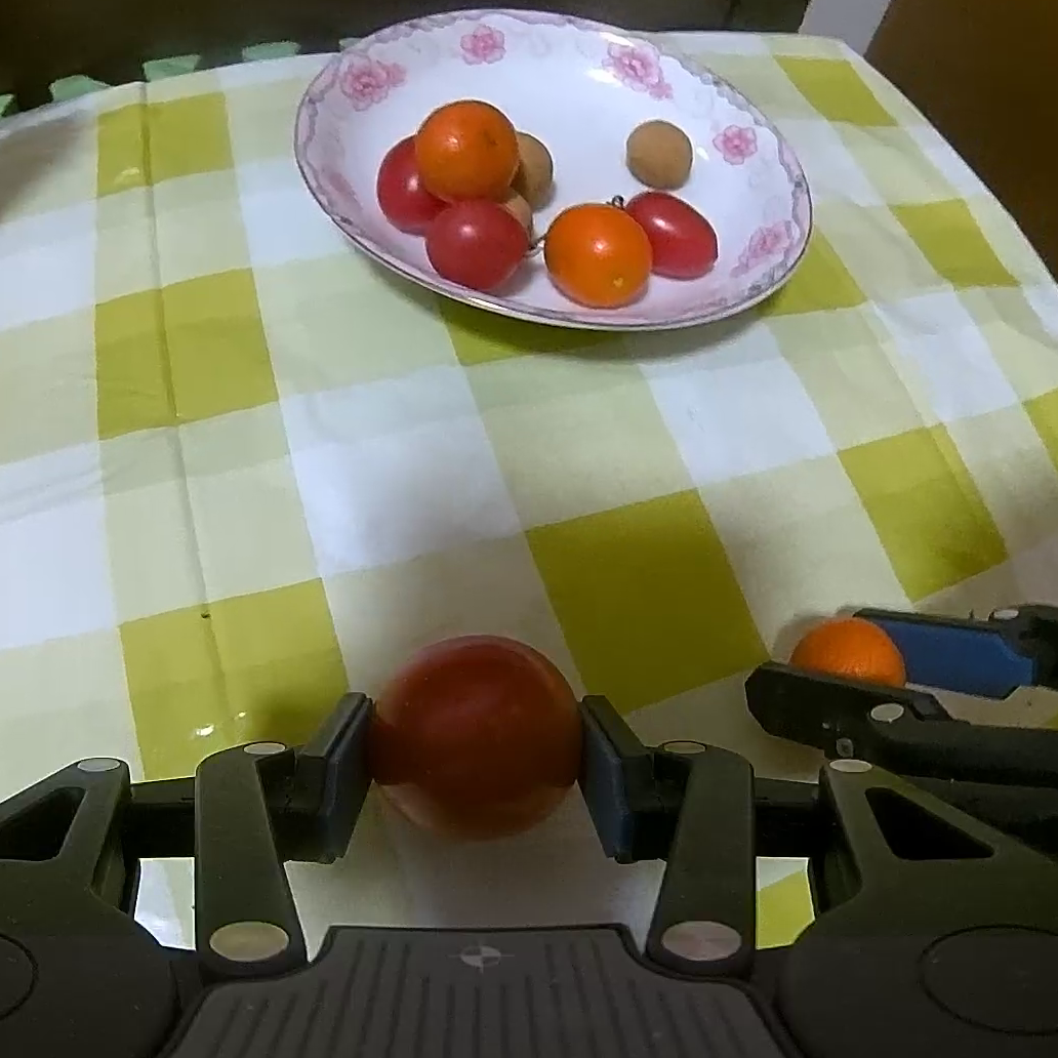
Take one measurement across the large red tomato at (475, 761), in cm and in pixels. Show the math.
Physical size ≈ 3.7 cm
Edges: (475, 637), (475, 838)
Size in pixels = 838 − 637 = 201 px
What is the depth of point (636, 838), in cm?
10.2
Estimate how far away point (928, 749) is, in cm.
11.8
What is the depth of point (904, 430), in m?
0.242
